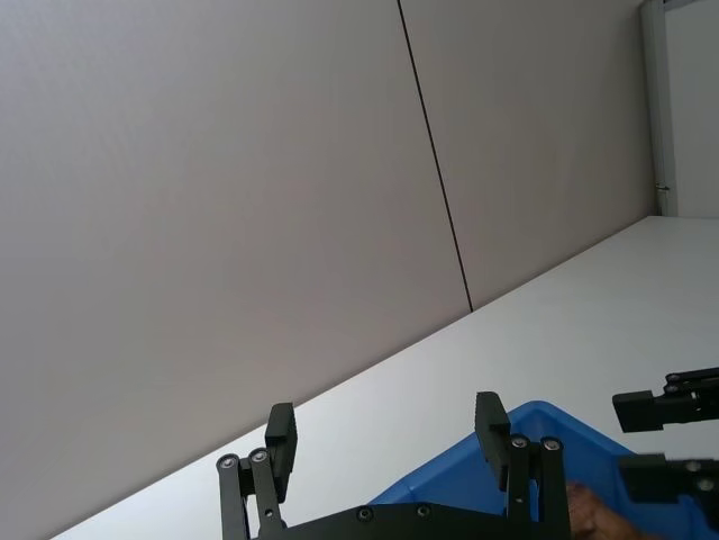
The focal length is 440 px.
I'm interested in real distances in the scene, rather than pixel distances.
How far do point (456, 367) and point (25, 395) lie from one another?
460 millimetres

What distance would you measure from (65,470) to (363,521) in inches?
18.45

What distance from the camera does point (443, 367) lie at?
552 mm

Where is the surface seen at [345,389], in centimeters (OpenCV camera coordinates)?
(-2.0, 16.1, 56.7)

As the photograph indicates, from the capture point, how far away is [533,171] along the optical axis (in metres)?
0.678

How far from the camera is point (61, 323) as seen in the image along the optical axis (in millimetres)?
433

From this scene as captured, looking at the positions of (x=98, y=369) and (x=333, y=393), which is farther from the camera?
(x=333, y=393)

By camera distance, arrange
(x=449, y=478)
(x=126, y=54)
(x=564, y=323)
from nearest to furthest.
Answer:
(x=449, y=478)
(x=126, y=54)
(x=564, y=323)

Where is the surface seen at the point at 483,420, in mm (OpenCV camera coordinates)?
(47, 60, 169)

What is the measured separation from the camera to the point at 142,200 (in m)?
0.450

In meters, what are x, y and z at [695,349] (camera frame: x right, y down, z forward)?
(0.345, 0.088, 0.452)

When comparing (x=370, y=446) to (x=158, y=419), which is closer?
(x=370, y=446)

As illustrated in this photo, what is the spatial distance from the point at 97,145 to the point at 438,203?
16.12 inches

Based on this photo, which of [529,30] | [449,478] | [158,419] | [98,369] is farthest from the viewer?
[529,30]

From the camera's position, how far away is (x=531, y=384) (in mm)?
473

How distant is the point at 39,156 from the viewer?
1.337ft

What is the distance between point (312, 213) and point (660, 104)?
617mm

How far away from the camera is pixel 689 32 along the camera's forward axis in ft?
2.143

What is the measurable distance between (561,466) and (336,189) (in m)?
0.436

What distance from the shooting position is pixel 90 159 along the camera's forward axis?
1.396 feet

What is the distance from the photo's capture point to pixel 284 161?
51.0 centimetres

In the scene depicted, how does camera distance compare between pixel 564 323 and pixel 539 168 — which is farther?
pixel 539 168

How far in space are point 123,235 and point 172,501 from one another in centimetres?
27.8
